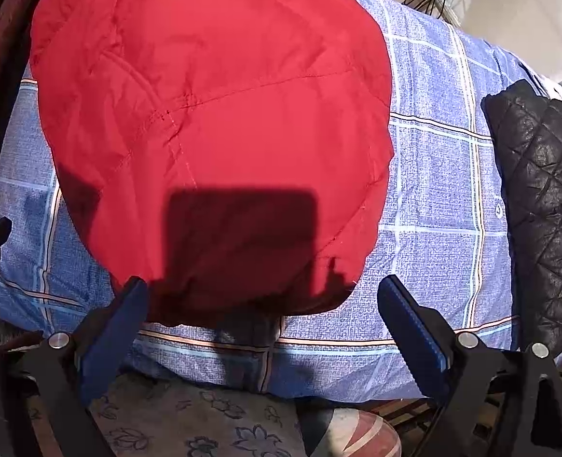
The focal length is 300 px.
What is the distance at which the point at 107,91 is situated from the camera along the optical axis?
7.97 inches

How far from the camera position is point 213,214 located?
0.187 meters

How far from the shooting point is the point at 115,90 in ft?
0.647

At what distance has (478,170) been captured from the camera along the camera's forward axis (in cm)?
40.5

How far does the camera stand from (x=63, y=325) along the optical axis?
0.929 feet

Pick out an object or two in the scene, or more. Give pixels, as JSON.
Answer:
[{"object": "shoe", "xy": [359, 450]}, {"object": "black quilted jacket", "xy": [547, 210]}]

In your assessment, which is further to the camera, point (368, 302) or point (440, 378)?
point (368, 302)

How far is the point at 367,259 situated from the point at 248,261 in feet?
0.696

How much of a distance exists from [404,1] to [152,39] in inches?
42.51

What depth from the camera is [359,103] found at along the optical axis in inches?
8.58

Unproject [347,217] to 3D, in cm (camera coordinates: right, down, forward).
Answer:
(4.9, -0.7, 21.6)

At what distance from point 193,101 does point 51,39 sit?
30.3 centimetres

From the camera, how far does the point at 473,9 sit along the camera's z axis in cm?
80.8

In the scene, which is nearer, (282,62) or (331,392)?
(282,62)

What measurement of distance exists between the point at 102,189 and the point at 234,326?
0.685 ft

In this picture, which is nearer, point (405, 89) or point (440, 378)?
point (440, 378)

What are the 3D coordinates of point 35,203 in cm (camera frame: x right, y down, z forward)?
(-32.4, -2.3, 29.2)

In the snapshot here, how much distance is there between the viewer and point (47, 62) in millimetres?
248
